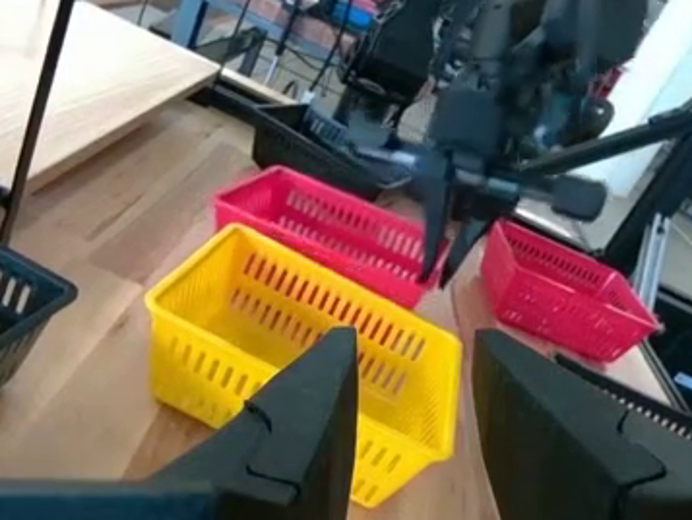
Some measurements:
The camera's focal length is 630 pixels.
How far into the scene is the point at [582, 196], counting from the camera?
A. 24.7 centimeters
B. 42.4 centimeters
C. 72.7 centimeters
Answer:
B
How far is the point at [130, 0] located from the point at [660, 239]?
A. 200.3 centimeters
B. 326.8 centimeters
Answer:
B
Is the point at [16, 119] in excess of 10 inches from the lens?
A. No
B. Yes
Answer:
B
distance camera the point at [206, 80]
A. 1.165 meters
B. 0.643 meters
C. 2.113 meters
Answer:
B
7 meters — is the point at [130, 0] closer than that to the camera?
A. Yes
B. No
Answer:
A
